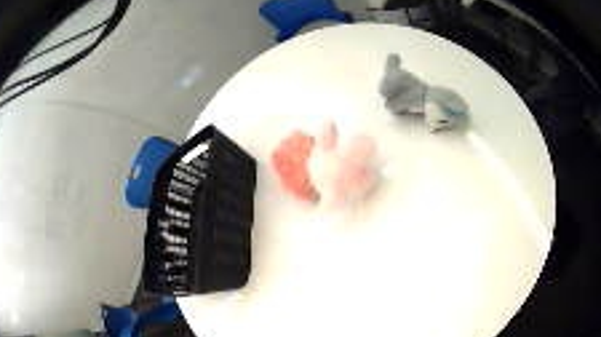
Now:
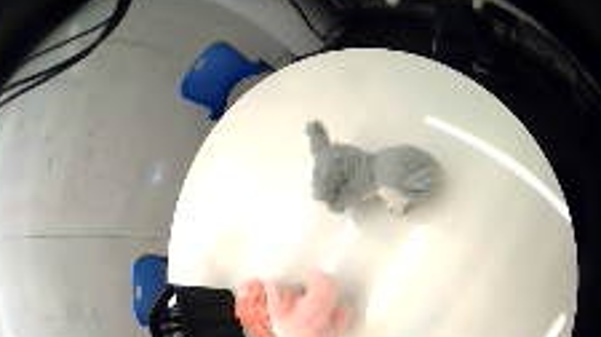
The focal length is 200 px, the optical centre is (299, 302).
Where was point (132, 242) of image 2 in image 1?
[143, 129]
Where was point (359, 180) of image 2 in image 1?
[413, 94]
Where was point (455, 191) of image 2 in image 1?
[476, 130]
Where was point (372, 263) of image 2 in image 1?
[401, 155]
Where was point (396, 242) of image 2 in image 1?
[424, 147]
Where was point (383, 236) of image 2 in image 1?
[415, 141]
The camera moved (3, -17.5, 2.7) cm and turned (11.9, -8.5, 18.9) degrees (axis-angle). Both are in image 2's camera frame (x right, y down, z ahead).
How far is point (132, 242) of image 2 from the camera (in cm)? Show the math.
In image 1: (143, 129)
Lens distortion: too large to triangulate
Depth ≈ 142.7 cm
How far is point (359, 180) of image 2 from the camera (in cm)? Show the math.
In image 1: (413, 94)
Lens distortion: too large to triangulate
Depth ≈ 18.7 cm
